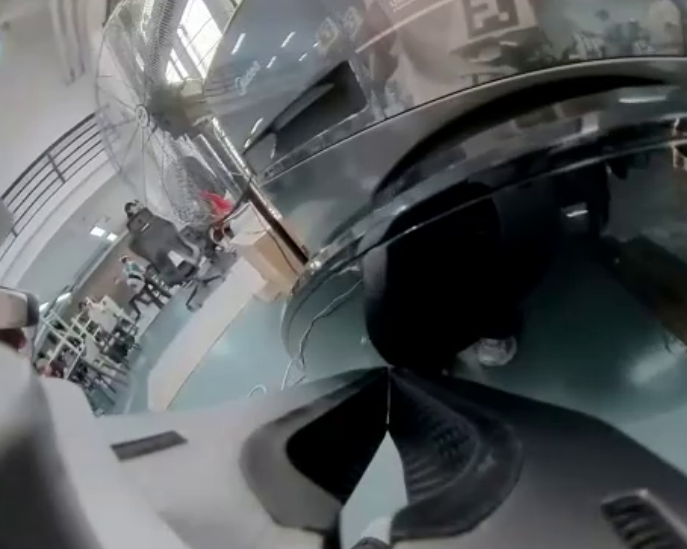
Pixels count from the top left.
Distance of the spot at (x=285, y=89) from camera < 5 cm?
no
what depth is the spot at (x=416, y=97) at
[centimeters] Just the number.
9.1
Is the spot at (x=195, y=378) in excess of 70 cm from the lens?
yes
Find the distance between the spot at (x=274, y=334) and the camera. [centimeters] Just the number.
132.6
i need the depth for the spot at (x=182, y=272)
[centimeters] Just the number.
224.1
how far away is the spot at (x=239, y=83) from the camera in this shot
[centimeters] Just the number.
15.0
